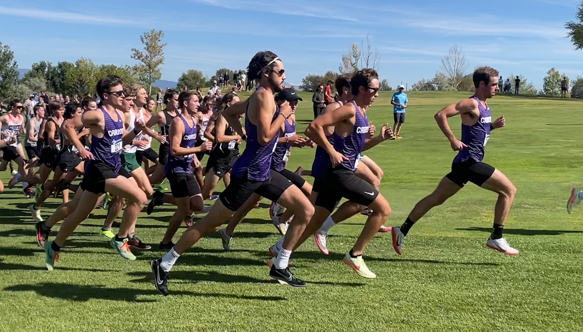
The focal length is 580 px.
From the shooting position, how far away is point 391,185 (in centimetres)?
1277

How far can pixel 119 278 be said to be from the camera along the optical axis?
584 centimetres

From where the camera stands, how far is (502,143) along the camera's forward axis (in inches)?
827

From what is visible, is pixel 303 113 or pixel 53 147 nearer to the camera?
pixel 53 147

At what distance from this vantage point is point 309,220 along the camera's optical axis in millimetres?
5215

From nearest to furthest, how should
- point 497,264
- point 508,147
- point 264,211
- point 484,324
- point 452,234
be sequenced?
point 484,324, point 497,264, point 452,234, point 264,211, point 508,147

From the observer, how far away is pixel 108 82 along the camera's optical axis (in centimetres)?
639

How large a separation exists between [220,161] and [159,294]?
4.35m

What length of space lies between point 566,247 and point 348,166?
2.97 metres

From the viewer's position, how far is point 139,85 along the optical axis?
9.05m

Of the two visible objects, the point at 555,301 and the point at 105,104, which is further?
the point at 105,104

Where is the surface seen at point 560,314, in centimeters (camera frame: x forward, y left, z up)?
(454, -209, -116)

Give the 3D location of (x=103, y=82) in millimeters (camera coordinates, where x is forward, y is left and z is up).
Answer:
(6391, 2061, 916)

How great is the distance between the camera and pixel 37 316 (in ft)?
15.5

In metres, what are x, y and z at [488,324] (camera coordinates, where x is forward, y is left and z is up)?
(4.35, -1.47, -1.19)

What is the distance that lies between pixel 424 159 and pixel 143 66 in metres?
56.0

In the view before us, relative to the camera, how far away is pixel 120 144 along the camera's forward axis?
6441 mm

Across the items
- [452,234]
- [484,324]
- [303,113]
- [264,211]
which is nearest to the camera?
[484,324]

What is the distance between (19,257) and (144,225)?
2215mm

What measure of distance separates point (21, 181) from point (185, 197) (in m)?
7.08

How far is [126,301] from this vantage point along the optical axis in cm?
507

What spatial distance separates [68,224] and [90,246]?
1.34 metres

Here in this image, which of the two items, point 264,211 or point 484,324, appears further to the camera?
point 264,211
